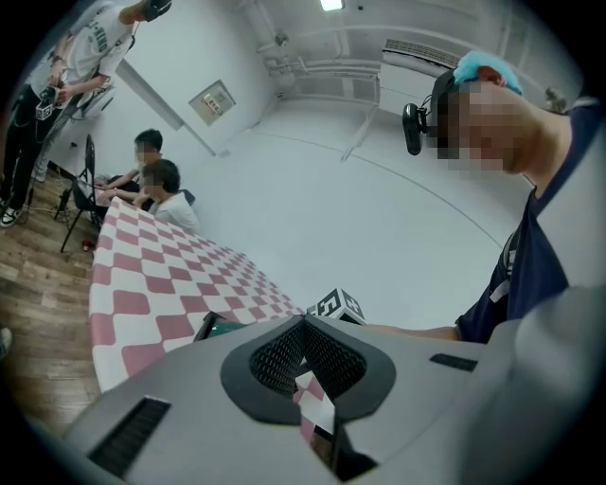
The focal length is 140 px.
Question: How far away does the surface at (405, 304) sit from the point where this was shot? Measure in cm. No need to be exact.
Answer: 78 cm

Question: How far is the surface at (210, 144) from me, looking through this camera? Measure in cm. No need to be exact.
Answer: 165 cm

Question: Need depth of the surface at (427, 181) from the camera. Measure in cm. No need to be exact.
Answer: 94 cm

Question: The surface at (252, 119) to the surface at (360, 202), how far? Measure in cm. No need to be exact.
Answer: 228 cm

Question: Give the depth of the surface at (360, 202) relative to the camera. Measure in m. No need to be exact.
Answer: 1.06 m

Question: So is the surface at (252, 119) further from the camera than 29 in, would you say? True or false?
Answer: true

